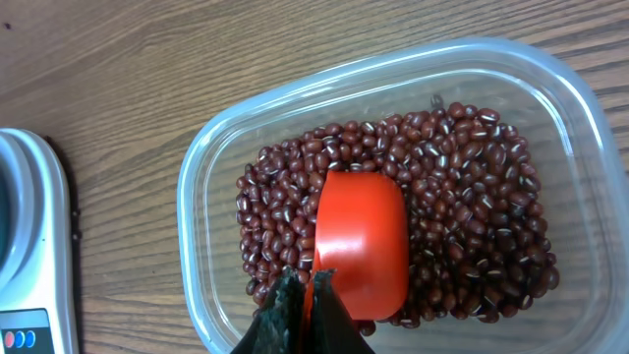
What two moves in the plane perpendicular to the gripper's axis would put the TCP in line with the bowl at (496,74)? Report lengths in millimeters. Right: 63 millimeters, up: 58 millimeters.
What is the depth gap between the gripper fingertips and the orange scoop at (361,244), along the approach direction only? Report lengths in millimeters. Around 23 millimeters.
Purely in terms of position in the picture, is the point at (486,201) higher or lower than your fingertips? Higher.
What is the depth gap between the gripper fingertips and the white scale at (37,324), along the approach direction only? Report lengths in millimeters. Around 107 millimeters.
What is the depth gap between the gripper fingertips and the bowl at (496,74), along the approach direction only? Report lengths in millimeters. Around 41 millimeters.
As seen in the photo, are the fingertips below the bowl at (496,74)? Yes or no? Yes.
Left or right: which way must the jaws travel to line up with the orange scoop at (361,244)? Right.
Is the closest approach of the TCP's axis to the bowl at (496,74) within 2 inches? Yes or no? No.
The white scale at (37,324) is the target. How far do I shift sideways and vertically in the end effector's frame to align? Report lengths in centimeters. Left: 21.8 centimeters, down: 14.1 centimeters.
